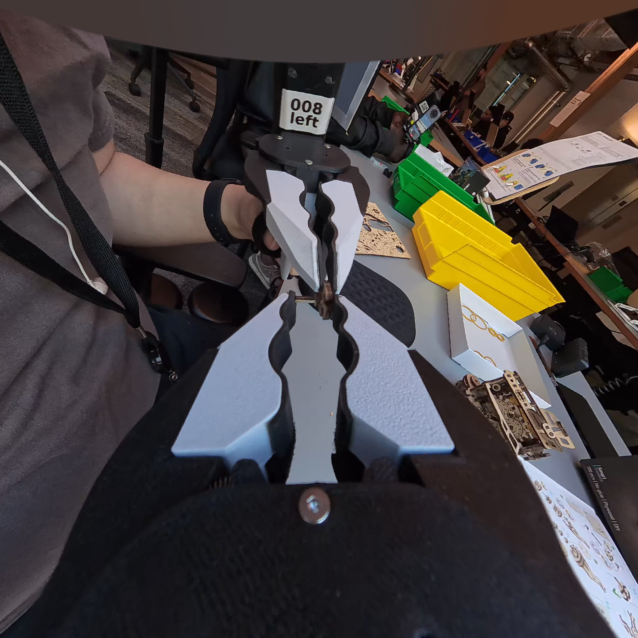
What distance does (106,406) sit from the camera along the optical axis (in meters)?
0.191

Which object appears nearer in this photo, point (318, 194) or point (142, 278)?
point (318, 194)

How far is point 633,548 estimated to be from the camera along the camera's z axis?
32.6 cm

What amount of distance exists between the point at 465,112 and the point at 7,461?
250.96 inches

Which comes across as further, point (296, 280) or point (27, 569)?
point (296, 280)

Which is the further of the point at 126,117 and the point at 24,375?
the point at 126,117

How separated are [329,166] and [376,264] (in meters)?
0.291

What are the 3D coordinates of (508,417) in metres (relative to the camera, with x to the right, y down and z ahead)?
(0.209, 0.109, 0.296)

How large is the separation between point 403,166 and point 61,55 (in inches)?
32.69

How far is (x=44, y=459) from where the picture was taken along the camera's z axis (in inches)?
6.07

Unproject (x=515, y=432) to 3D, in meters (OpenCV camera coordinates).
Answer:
(0.211, 0.122, 0.287)

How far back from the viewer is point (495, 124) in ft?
12.413

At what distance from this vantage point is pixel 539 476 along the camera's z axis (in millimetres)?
349

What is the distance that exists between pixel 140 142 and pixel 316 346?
1884mm

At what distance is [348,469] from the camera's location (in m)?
0.235

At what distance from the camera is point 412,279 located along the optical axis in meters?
0.510

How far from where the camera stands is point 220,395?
0.253 feet

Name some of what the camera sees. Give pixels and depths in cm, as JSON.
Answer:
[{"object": "thin wooden axle", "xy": [305, 299], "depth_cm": 15.8}, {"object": "yellow bin", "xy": [483, 255], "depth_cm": 47.9}]
